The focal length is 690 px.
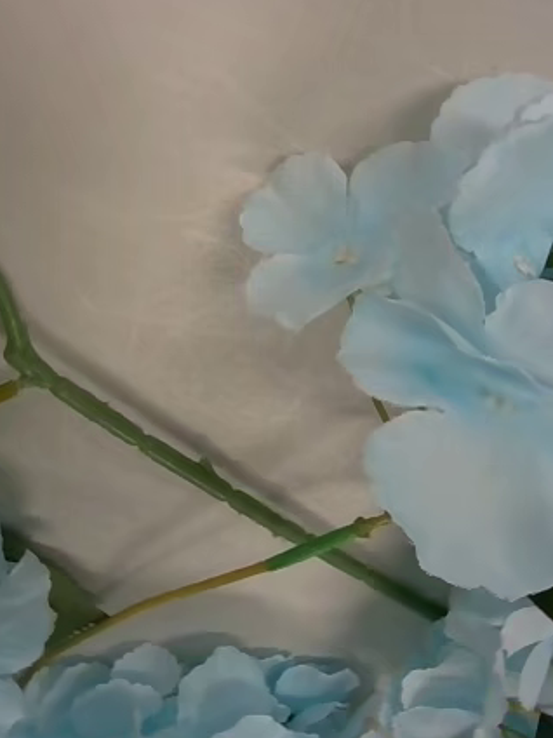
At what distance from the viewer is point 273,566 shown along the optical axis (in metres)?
0.21

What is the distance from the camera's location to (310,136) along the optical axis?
0.513 ft

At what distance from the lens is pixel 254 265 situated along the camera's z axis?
0.567 feet

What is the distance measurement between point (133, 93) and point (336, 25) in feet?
0.15

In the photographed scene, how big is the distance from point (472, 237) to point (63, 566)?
0.18 metres

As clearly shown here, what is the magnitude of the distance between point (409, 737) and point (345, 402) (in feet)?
0.39

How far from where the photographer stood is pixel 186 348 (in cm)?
18.4

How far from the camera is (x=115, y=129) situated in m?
0.15

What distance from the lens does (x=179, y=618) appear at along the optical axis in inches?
9.95

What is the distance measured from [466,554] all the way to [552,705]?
135 mm

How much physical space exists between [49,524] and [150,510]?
0.03 meters

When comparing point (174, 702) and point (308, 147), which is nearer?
point (308, 147)

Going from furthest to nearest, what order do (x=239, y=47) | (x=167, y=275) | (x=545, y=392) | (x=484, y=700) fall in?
(x=484, y=700) → (x=167, y=275) → (x=239, y=47) → (x=545, y=392)

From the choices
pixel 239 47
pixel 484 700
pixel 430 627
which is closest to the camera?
pixel 239 47

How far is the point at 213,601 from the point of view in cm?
24.9

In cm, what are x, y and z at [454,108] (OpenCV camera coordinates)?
(3.7, -5.4, 14.6)

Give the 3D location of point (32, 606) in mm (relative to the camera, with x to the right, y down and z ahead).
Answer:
(-77, 75, 207)

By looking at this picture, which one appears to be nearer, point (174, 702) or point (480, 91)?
point (480, 91)

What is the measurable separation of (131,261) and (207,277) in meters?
0.02

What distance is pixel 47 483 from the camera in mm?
206

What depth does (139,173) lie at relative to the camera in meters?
0.16

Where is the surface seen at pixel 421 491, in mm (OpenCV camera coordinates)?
(24, 21, 116)

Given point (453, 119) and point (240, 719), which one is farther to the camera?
point (240, 719)
